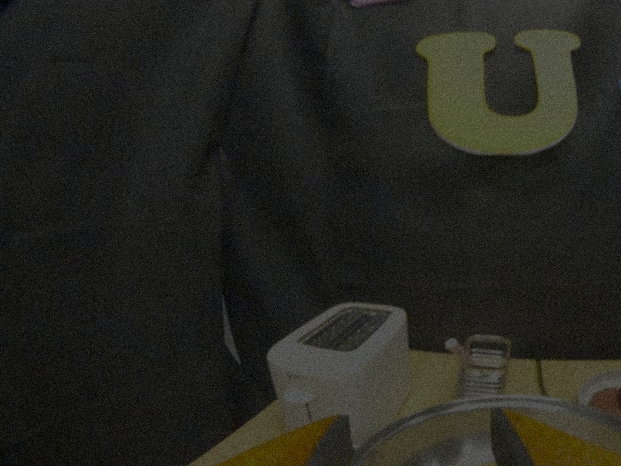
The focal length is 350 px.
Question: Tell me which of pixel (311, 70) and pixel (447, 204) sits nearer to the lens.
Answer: Pixel (447, 204)

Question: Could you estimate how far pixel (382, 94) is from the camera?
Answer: About 69.8 centimeters

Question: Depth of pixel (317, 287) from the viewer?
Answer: About 81.5 centimeters

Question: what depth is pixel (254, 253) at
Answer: About 84.7 centimeters

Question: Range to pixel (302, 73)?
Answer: About 80.8 centimeters

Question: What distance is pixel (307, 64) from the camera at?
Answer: About 80.5 centimeters

